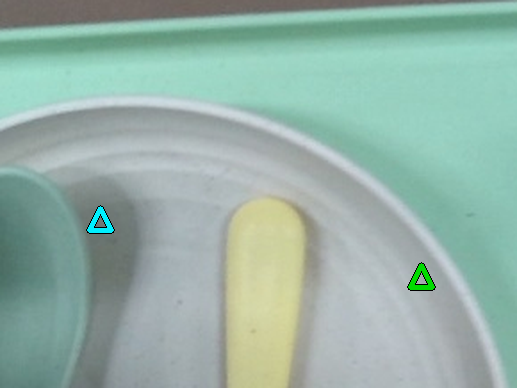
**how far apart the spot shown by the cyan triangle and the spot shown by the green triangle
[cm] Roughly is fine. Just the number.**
9

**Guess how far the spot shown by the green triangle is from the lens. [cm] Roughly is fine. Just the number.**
18

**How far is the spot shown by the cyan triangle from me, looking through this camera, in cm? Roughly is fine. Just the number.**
21

